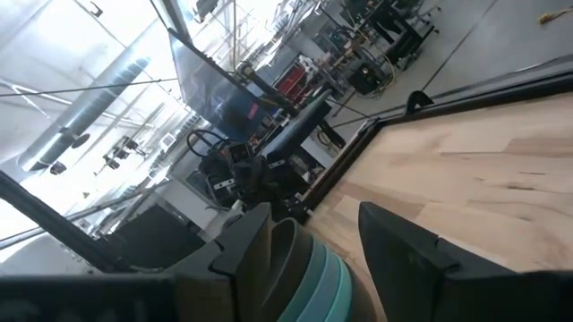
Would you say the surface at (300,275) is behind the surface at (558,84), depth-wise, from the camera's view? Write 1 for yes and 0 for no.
0
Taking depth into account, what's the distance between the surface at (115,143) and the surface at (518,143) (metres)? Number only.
4.613
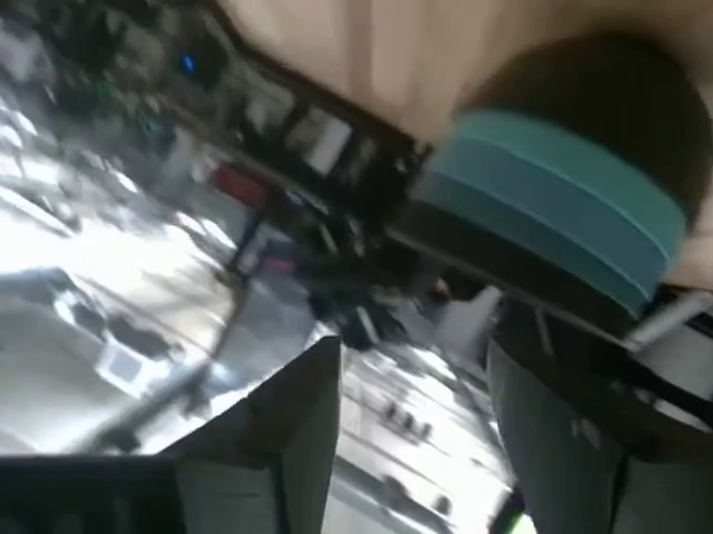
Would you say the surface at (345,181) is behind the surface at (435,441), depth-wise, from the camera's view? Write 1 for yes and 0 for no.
0
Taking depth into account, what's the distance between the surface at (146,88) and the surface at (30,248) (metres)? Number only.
1.751
